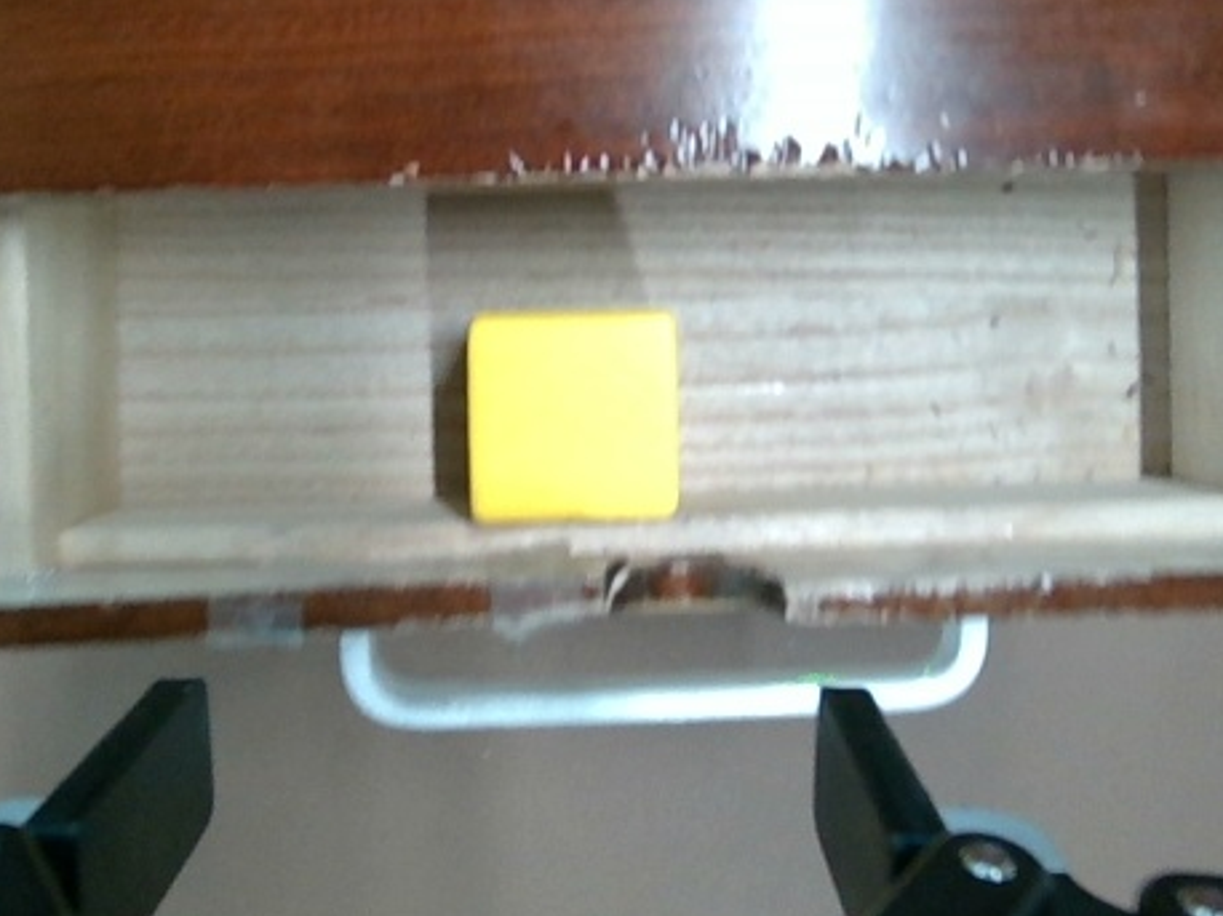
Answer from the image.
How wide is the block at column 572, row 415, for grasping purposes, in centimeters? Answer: Approx. 5.0 centimeters.
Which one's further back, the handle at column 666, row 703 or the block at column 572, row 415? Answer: The handle.
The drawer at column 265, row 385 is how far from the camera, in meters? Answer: Approx. 0.286 meters.
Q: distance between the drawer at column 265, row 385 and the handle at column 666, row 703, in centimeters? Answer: Approx. 14.3 centimeters.
